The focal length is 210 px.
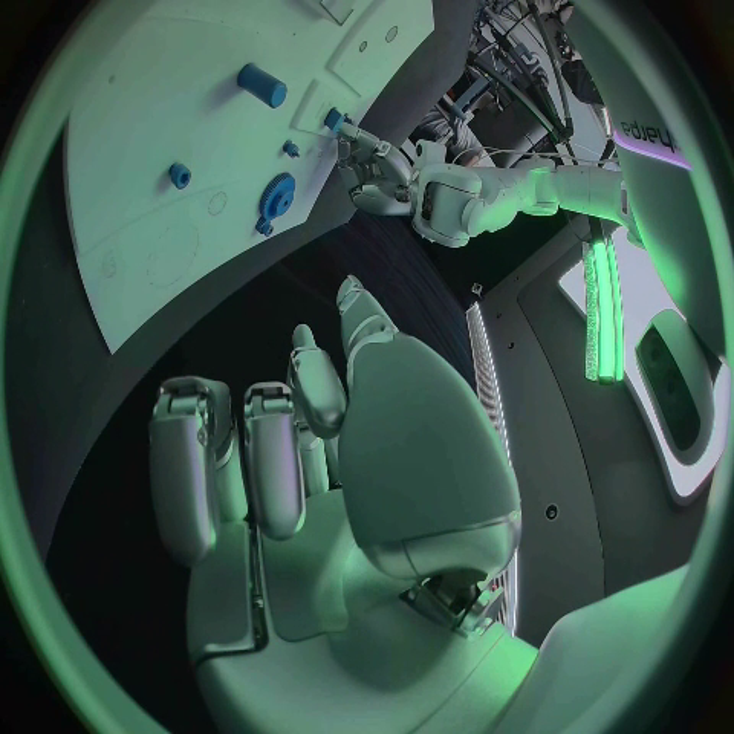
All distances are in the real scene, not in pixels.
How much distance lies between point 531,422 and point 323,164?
5.665 feet

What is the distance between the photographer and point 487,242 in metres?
2.24

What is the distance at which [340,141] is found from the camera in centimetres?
23.0

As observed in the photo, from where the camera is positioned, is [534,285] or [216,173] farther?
[534,285]

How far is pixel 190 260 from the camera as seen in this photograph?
168 mm

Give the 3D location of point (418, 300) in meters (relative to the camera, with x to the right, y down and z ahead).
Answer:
(0.518, -0.482, 1.800)

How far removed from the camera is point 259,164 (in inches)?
6.54

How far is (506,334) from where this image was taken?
6.087 feet

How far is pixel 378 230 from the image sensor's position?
5.893 ft

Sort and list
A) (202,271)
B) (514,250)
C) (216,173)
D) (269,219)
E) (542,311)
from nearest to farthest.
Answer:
(216,173) → (202,271) → (269,219) → (542,311) → (514,250)

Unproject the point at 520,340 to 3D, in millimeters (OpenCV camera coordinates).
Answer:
(1555, -206, 1656)

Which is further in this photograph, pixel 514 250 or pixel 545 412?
pixel 514 250

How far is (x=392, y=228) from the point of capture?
207.3 cm

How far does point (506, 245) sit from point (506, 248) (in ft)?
0.11

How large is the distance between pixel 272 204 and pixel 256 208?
2.3cm

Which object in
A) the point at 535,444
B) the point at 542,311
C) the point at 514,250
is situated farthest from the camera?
the point at 514,250

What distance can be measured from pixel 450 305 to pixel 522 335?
976 mm

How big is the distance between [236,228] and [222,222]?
0.104 feet

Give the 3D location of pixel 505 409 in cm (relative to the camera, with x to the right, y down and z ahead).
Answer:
(120.0, 28.4, 146.1)

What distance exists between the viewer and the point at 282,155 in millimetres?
185

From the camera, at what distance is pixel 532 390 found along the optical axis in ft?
4.32

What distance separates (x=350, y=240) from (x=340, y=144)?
121.4cm
